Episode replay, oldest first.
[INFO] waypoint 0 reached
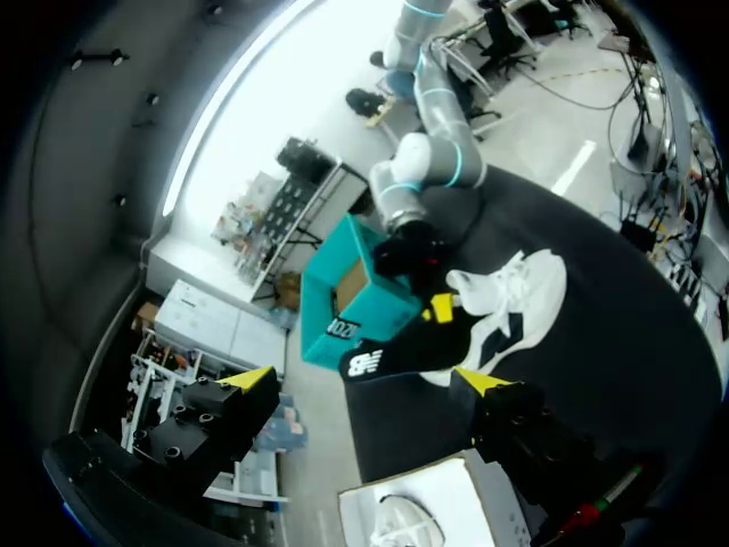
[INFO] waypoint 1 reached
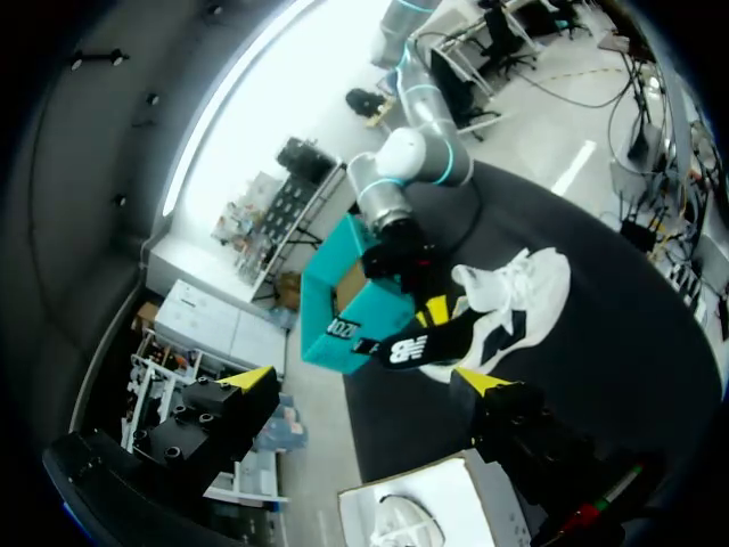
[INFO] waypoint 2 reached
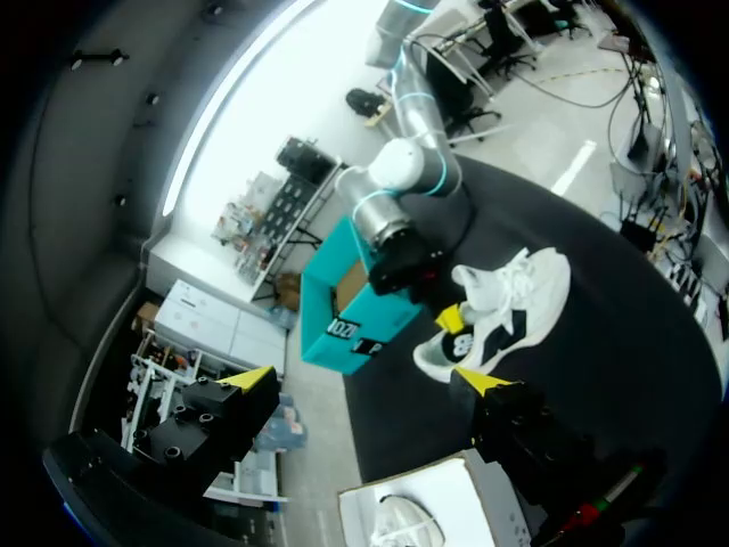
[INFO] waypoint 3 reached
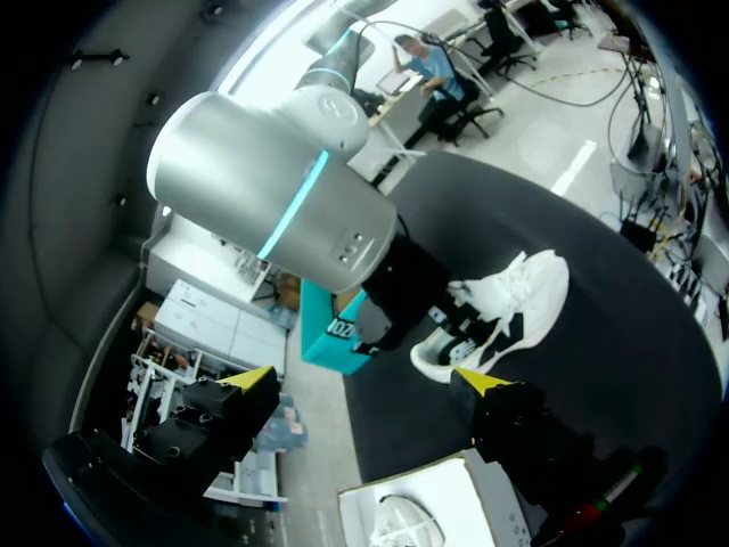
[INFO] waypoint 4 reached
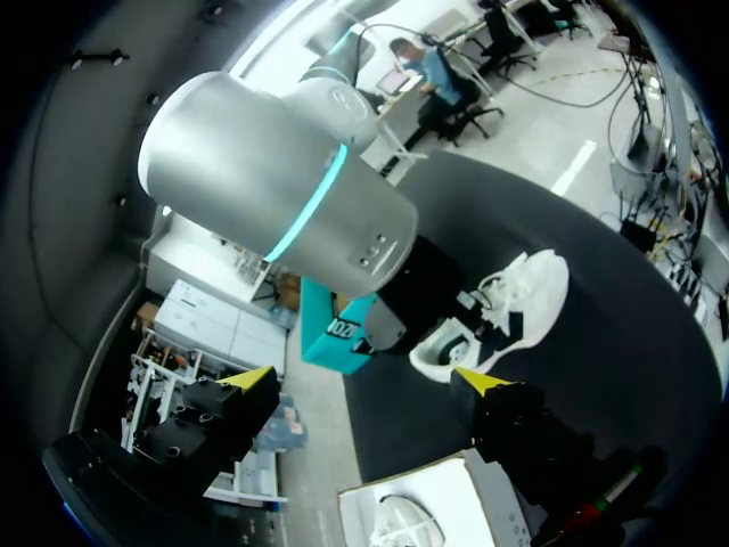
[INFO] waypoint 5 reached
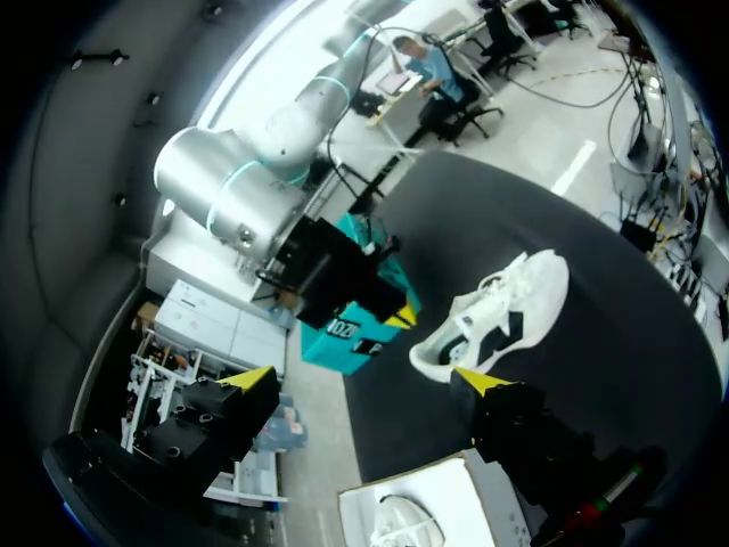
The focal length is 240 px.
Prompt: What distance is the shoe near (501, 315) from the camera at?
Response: 0.3 metres

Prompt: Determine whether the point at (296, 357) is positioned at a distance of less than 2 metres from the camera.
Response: No

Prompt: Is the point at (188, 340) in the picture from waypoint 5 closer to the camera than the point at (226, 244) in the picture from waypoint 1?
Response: Yes

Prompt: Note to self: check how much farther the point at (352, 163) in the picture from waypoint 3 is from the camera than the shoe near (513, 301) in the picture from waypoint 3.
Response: 2.6 metres

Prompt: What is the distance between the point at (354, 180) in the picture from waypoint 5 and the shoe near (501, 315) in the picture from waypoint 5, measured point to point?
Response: 3.1 metres

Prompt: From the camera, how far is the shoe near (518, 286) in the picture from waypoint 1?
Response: 0.3 metres

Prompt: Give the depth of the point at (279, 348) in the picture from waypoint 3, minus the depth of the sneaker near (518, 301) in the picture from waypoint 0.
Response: 2.9 metres

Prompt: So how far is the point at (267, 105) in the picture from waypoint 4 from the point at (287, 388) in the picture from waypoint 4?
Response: 3.1 metres

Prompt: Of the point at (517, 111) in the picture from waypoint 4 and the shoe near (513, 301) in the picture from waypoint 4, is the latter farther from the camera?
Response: No

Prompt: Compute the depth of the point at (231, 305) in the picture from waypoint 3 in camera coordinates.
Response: 3.1 metres

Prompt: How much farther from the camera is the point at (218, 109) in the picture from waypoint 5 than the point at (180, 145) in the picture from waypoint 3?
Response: 2.0 metres

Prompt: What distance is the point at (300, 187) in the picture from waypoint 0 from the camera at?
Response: 2.6 metres

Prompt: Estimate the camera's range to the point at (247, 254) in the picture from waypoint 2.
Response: 3.3 metres

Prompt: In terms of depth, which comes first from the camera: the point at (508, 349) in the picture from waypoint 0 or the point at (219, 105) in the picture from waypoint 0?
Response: The point at (508, 349) in the picture from waypoint 0

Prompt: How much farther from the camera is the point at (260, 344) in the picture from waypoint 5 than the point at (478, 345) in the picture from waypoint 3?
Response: 2.6 metres

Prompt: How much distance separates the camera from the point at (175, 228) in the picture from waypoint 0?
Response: 2.9 metres

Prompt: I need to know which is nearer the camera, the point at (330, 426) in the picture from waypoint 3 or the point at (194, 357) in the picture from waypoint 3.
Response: The point at (330, 426) in the picture from waypoint 3

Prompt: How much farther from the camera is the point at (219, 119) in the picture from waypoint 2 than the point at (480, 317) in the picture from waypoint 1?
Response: 1.9 metres

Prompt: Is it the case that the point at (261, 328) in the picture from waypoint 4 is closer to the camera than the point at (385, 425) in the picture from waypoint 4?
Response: No

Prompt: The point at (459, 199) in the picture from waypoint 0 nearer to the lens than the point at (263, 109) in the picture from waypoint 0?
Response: Yes

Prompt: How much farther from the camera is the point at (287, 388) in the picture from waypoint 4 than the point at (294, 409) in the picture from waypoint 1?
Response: 0.5 metres

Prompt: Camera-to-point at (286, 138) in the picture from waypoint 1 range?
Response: 2.5 metres

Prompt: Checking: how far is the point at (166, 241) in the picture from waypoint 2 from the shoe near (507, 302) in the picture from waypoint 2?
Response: 4.2 metres

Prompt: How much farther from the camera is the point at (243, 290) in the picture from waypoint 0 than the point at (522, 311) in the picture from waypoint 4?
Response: 3.0 metres

